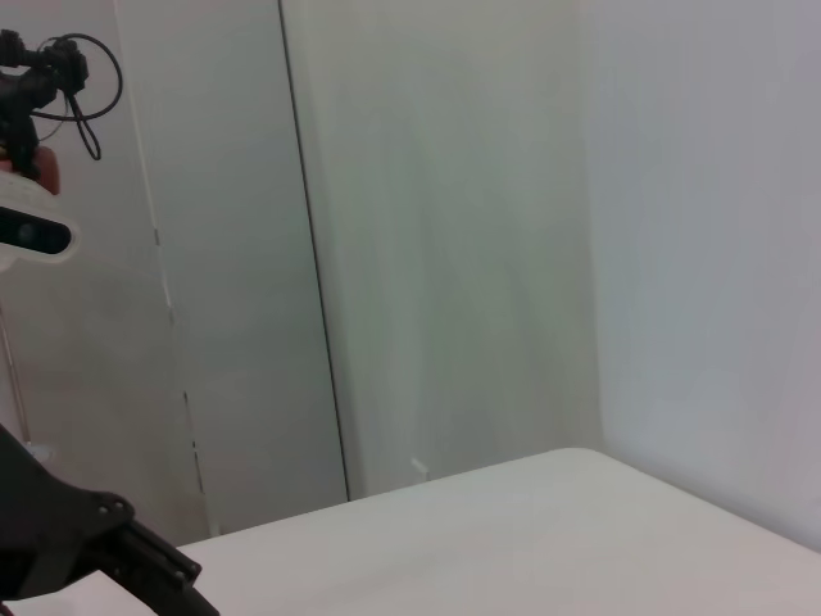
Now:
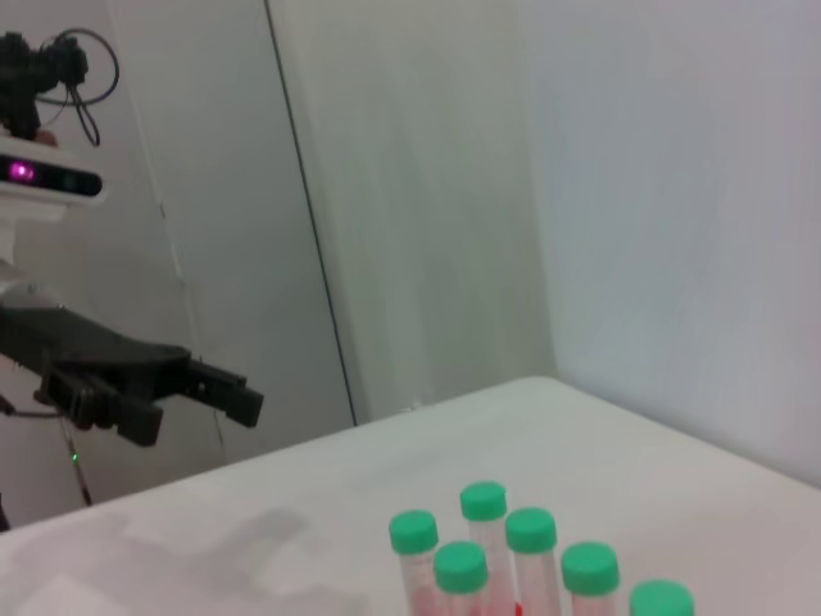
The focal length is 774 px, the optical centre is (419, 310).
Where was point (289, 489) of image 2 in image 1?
[278, 574]
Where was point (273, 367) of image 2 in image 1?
[263, 409]
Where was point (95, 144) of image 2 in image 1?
[96, 158]
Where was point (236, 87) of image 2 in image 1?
[247, 111]
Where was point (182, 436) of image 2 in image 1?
[158, 479]
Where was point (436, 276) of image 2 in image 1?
[450, 322]
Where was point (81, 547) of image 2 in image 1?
out of view
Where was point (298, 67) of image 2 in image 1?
[313, 93]
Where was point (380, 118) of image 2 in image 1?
[399, 149]
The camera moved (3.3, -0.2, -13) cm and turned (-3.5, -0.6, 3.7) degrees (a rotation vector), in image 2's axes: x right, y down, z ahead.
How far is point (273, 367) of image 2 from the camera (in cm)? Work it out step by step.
In image 1: (263, 409)
Lens distortion: small
With the camera's turn undone = (263, 409) rotated by (3.5, 0.6, -3.7) degrees = (277, 371)
Parallax in x = 277 - 273 = 4 px, too small to triangulate
Depth by eye ≈ 214.0 cm
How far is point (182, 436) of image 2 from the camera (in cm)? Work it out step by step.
In image 1: (158, 479)
Lens distortion: small
With the camera's turn undone = (158, 479) rotated by (3.5, 0.6, -3.7) degrees = (180, 445)
Parallax in y = 445 - 436 = 9 px, too small to triangulate
Depth by eye ≈ 211.1 cm
